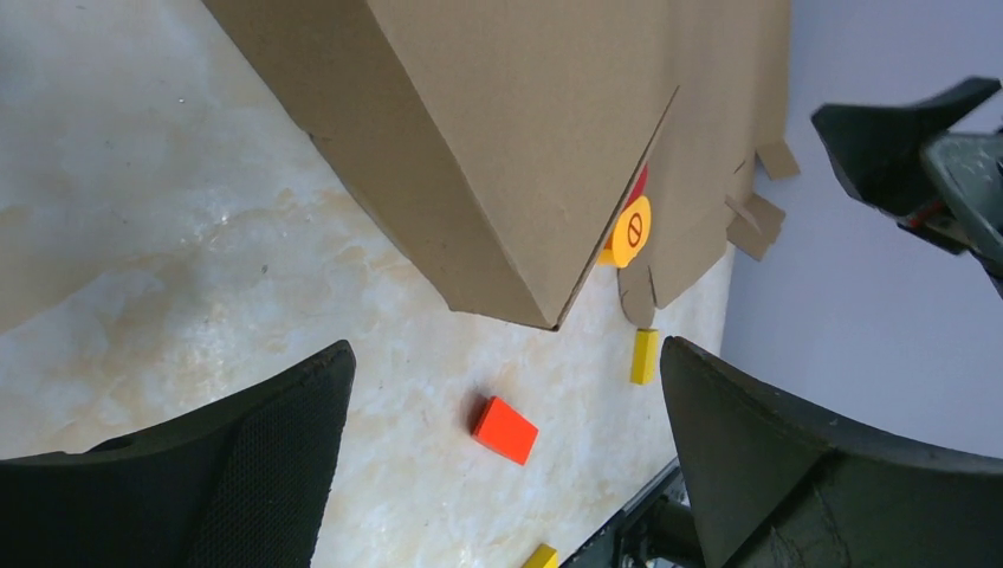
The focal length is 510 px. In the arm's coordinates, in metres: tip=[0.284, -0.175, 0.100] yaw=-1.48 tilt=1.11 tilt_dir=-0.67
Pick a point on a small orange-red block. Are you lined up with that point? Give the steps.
Small orange-red block: at (506, 432)
Where the gripper would land if it went straight down: (327, 311)
Offset right in the image ≈ 0.103 m
Offset up in the image ≈ -0.087 m
Image right, in the arm's axes = (cos(yaw), sin(yaw)) = (cos(-1.48), sin(-1.48)) = (0.091, -0.996)
Image up, in the arm's axes = (-sin(yaw), cos(yaw)) = (0.996, 0.091)
Move = offset right × image right + offset up × image up = 0.103 × (0.091, -0.996) + (-0.087) × (0.996, 0.091) = (-0.077, -0.111) m
New position = tip + move = (0.284, -0.175) + (-0.077, -0.111) = (0.207, -0.286) m
Distance to move = √((-0.077)² + (-0.111)²) = 0.135 m
Lined up (within 0.02 m)? 0.135 ≥ 0.02, so no
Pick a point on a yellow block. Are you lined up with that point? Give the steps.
Yellow block: at (646, 342)
Where the gripper would land if it went straight down: (327, 311)
Offset right in the image ≈ 0.328 m
Offset up in the image ≈ -0.086 m
Image right, in the arm's axes = (cos(yaw), sin(yaw)) = (cos(-1.48), sin(-1.48)) = (0.091, -0.996)
Image up, in the arm's axes = (-sin(yaw), cos(yaw)) = (0.996, 0.091)
Move = offset right × image right + offset up × image up = 0.328 × (0.091, -0.996) + (-0.086) × (0.996, 0.091) = (-0.056, -0.335) m
New position = tip + move = (0.284, -0.175) + (-0.056, -0.335) = (0.228, -0.510) m
Distance to move = √((-0.056)² + (-0.335)²) = 0.340 m
Lined up (within 0.02 m)? 0.340 ≥ 0.02, so no
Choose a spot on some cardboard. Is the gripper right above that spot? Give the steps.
Cardboard: at (478, 107)
Where the gripper would land if it went straight down: (327, 311)
Offset right in the image ≈ 0.016 m
Offset up in the image ≈ 0.072 m
Image right, in the arm's axes = (cos(yaw), sin(yaw)) = (cos(-1.48), sin(-1.48)) = (0.091, -0.996)
Image up, in the arm's axes = (-sin(yaw), cos(yaw)) = (0.996, 0.091)
Move = offset right × image right + offset up × image up = 0.016 × (0.091, -0.996) + 0.072 × (0.996, 0.091) = (0.073, -0.009) m
New position = tip + move = (0.284, -0.175) + (0.073, -0.009) = (0.357, -0.184) m
Distance to move = √(0.073² + (-0.009)²) = 0.074 m
Lined up (within 0.02 m)? 0.074 ≥ 0.02, so no
